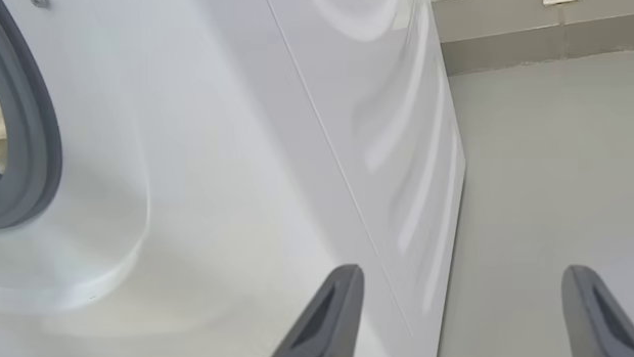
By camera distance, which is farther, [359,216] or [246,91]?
[359,216]

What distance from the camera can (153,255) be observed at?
0.385 metres

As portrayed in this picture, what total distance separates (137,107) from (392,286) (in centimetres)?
23.4

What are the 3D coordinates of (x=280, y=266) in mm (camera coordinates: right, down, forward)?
(-23, 60, 354)

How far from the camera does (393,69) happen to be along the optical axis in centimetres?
46.4

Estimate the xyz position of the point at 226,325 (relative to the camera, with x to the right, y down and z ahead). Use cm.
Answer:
(-7.0, 11.8, 42.6)

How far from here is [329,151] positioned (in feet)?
1.118

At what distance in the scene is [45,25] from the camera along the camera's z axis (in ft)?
0.998

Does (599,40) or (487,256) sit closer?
(487,256)

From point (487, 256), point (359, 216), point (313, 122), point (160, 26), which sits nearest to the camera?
point (160, 26)

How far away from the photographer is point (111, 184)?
37.2cm

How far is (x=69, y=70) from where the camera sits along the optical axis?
0.321 m

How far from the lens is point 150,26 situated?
26.1cm

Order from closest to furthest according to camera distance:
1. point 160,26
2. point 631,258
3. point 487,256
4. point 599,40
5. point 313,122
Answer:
point 160,26 < point 313,122 < point 631,258 < point 487,256 < point 599,40

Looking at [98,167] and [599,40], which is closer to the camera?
[98,167]

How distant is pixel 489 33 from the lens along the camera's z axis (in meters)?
0.922

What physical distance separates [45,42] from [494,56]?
0.810 m

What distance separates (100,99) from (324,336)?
27.8 cm

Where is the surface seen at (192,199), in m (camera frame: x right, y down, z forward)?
(-0.074, 0.014, 0.335)

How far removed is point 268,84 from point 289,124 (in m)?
0.027

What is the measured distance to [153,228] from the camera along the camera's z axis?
0.366 m

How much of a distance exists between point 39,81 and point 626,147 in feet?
2.248

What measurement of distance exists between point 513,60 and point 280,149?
788 millimetres
